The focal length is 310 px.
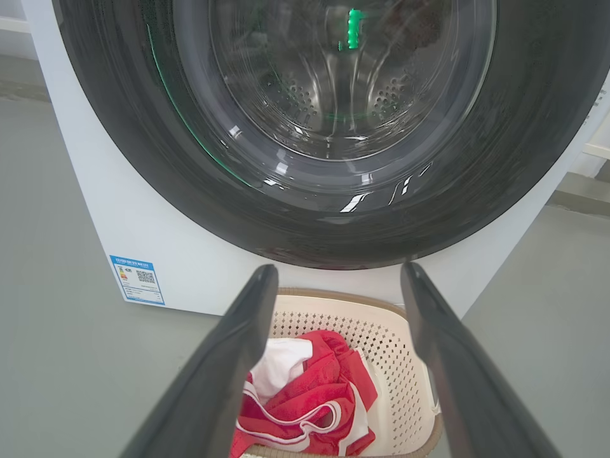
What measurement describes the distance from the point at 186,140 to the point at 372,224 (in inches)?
9.50

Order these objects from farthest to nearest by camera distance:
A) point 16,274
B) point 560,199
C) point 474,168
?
point 560,199 > point 16,274 > point 474,168

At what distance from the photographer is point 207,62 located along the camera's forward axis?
35.4 centimetres

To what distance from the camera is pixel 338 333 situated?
55.3 centimetres

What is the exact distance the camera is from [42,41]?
0.323m

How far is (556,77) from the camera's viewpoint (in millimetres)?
247

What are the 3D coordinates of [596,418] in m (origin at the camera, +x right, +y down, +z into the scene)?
(0.553, 0.363, 0.513)

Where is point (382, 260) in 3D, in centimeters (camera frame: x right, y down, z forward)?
(10.6, 4.3, 40.8)

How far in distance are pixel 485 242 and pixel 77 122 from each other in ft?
1.796

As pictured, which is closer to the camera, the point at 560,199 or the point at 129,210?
the point at 129,210

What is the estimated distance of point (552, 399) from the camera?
54.0 centimetres

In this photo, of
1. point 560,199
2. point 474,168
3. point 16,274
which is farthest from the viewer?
point 560,199

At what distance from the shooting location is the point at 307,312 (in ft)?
1.747

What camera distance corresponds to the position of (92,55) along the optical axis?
295 millimetres

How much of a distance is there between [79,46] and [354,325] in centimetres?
50.9

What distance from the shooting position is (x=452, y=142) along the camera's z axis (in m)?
0.330

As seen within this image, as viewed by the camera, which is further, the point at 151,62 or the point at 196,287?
the point at 196,287

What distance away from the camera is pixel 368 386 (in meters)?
0.504

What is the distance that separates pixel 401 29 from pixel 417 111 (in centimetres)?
8.9

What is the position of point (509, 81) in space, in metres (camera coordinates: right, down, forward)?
(0.194, -0.140, 0.266)

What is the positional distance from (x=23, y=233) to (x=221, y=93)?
0.661 m

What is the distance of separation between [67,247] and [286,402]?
0.603m

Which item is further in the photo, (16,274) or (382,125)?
(16,274)
